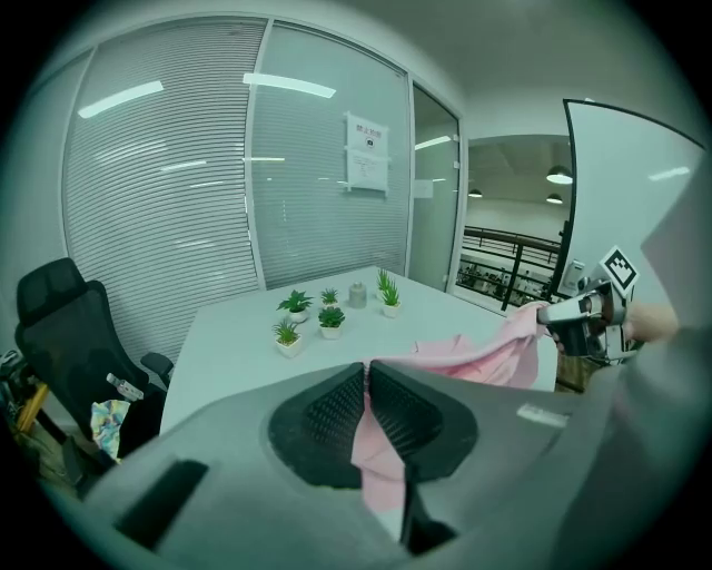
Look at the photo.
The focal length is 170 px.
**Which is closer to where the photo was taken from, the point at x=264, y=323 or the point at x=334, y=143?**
The point at x=264, y=323.

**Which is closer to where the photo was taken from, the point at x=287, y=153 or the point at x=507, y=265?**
The point at x=287, y=153.

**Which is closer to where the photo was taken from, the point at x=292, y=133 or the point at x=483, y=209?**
The point at x=292, y=133.

